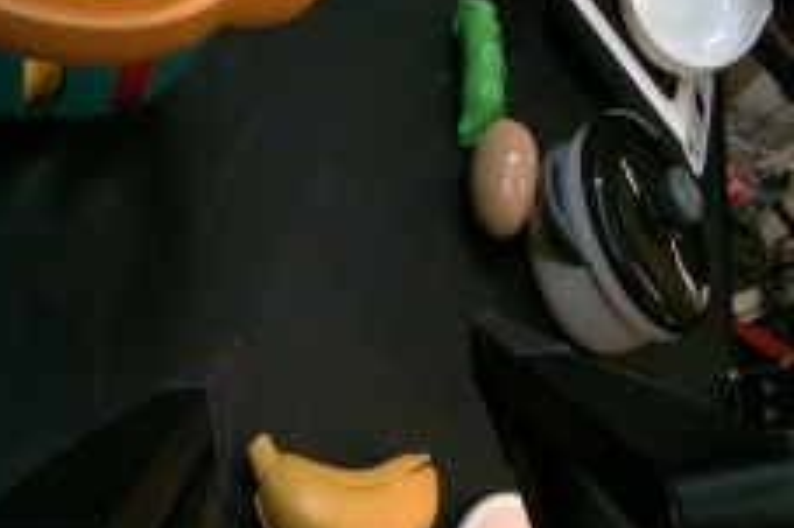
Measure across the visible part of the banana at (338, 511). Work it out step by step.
Physical span ≈ 10.2 cm
Edge pixels: (257, 502), (435, 522)
Span in the image = √((435 − 257)² + (522 − 502)²) = 179 px
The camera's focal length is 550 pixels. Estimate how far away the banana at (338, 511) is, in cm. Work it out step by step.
Distance = focal length × physical span ÷ span in the image = 550 × 10.2 ÷ 179 = 31.3 cm
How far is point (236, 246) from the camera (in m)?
0.338
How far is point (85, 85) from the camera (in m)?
0.276
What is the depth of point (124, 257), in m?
0.305
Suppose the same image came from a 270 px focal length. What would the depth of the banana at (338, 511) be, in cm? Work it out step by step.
Distance = focal length × physical span ÷ span in the image = 270 × 10.2 ÷ 179 = 15.4 cm
